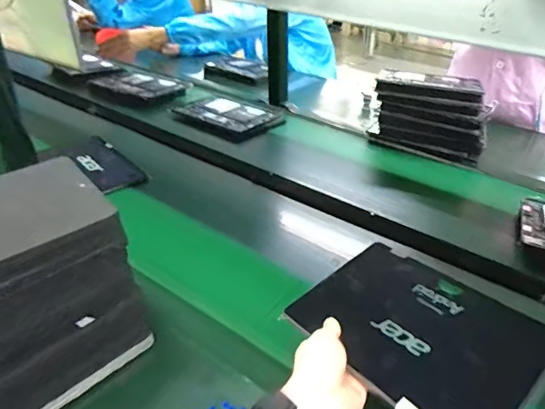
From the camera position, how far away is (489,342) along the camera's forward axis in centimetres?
43.5

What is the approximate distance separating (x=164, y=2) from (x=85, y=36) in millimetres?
395

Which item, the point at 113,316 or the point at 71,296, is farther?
the point at 113,316

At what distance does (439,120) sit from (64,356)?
0.82 metres

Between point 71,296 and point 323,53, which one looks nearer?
point 71,296

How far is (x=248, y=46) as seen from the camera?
5.735 ft

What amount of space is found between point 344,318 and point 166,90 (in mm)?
1066

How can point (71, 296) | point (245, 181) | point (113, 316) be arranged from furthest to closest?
point (245, 181) > point (113, 316) > point (71, 296)

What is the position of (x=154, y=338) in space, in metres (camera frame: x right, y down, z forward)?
(-0.135, 0.153, 0.585)

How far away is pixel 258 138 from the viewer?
1.17 meters

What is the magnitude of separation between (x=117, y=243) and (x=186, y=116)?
769 millimetres

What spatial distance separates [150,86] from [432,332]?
115.3cm

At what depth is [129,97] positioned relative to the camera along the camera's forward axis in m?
1.27

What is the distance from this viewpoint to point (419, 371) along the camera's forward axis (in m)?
0.44

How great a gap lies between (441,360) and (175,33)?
1.32 metres

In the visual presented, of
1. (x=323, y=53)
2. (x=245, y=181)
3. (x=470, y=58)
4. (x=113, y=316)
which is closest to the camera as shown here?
(x=113, y=316)

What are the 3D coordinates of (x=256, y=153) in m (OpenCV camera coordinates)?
(-0.037, -0.142, 1.170)

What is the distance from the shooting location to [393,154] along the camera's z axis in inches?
41.81

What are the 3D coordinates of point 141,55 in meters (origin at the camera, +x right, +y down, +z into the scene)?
(-0.474, -0.559, 1.644)

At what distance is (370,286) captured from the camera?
1.732 ft

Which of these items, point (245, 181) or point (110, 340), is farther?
point (245, 181)

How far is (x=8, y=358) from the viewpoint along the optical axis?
467 millimetres

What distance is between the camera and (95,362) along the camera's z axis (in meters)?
0.54
